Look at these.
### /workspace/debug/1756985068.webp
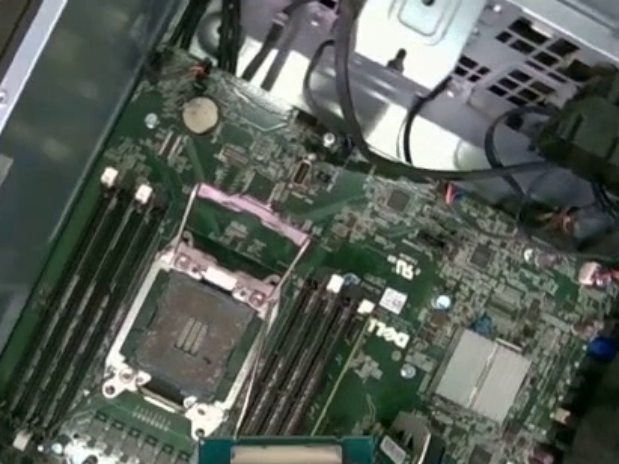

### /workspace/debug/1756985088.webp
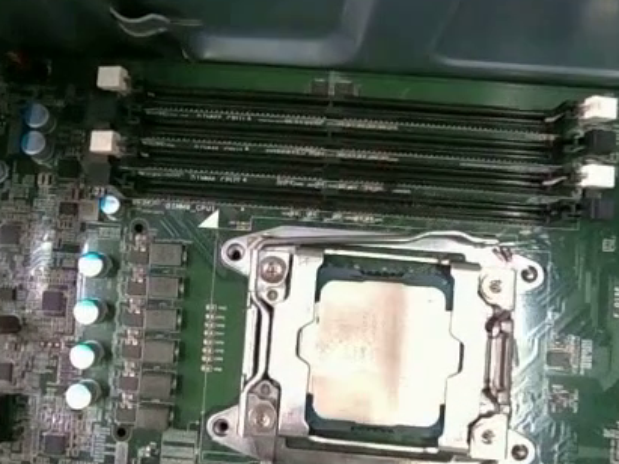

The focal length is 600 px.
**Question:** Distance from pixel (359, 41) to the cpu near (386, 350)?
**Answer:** 9.5 cm

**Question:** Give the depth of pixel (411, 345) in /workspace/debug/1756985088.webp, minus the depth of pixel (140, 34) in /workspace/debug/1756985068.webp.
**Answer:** -12.0 cm

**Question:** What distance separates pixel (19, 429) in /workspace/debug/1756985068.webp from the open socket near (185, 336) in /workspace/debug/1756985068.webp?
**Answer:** 10.2 cm

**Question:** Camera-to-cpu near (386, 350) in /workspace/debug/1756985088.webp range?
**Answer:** 18.5 cm

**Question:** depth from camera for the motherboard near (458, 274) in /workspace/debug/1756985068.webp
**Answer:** 35.6 cm

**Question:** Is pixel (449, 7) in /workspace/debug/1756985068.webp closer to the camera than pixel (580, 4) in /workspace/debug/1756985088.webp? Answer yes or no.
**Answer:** no

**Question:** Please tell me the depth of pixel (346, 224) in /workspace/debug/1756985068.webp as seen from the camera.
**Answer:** 34.8 cm

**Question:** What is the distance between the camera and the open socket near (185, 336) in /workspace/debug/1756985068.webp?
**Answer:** 32.7 cm

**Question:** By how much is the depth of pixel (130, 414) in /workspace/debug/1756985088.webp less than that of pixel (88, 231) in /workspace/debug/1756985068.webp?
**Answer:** 13.9 cm

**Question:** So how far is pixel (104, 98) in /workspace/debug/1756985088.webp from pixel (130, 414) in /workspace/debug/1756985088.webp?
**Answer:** 10.0 cm

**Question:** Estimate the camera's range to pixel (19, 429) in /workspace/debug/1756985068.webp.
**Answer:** 30.0 cm

